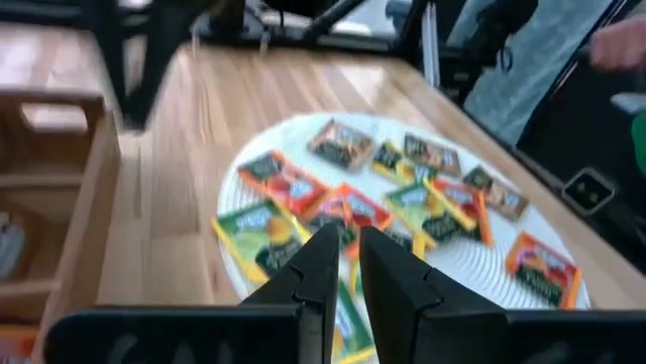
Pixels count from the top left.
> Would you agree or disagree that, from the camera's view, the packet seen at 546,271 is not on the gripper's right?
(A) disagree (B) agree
(A)
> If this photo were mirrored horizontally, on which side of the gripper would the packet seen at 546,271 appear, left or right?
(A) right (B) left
(B)
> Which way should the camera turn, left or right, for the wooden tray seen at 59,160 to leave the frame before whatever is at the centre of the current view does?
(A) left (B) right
(B)
